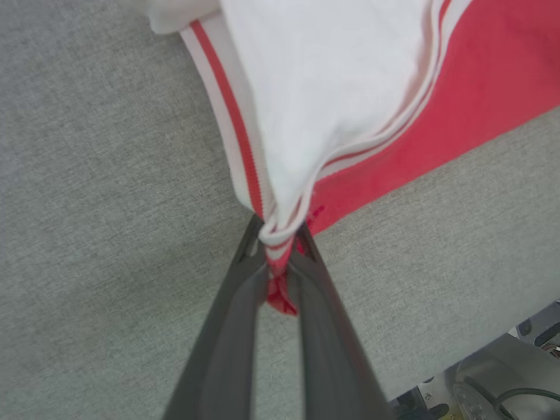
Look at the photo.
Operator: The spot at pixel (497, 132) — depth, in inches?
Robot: ~5.4 in.
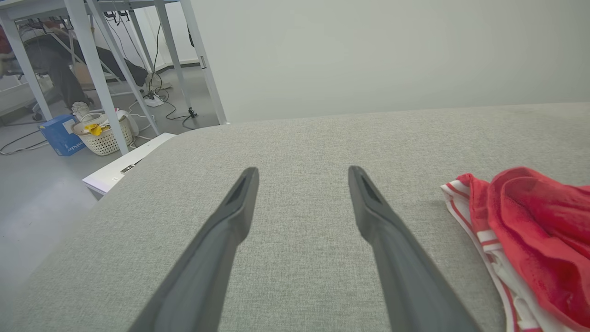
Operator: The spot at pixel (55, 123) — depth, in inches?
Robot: ~44.6 in.
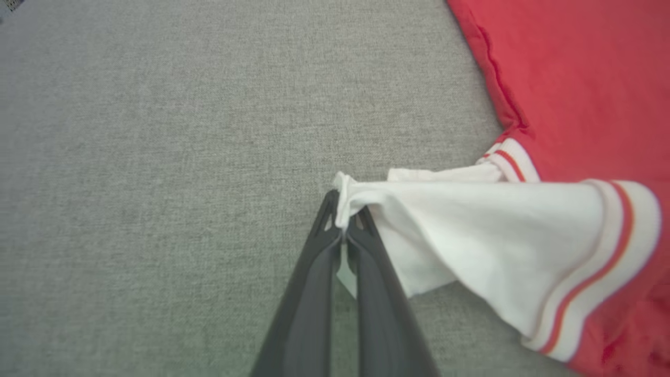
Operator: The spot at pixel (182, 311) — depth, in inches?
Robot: ~3.6 in.
